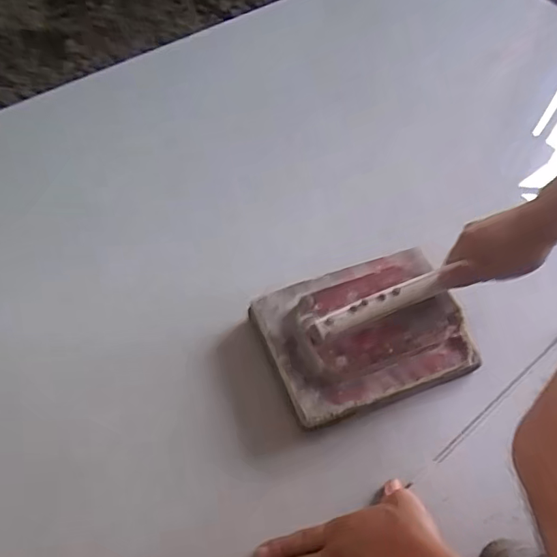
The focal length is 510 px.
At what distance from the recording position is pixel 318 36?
49.62 inches

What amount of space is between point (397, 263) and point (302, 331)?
5.70 inches

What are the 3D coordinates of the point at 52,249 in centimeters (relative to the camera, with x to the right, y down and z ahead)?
(-30.8, -3.9, 71.2)

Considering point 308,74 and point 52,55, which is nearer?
point 52,55

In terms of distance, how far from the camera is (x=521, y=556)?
1.418ft

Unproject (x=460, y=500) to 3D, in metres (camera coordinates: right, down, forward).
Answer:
(0.180, 0.220, 0.490)

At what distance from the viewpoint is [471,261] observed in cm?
53.4

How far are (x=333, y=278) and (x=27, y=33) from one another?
24.57 inches

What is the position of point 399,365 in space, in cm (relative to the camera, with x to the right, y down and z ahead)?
(12.6, 9.1, 52.3)

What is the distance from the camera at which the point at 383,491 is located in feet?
1.601

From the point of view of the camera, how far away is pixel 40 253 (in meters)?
0.708

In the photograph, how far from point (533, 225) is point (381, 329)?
186 millimetres

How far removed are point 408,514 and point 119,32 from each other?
79.3cm

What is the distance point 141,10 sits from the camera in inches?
33.74

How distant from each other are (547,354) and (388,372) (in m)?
0.215

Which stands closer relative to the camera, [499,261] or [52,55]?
[499,261]

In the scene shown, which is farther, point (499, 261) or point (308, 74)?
point (308, 74)

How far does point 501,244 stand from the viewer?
0.524 meters

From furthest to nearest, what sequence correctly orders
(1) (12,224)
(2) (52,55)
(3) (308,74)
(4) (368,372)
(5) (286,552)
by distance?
(3) (308,74) > (2) (52,55) > (1) (12,224) > (4) (368,372) > (5) (286,552)

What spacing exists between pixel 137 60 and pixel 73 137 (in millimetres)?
174

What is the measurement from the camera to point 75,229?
2.374 feet

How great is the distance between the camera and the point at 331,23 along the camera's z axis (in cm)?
123.0

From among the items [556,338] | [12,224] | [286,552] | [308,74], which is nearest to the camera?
[286,552]
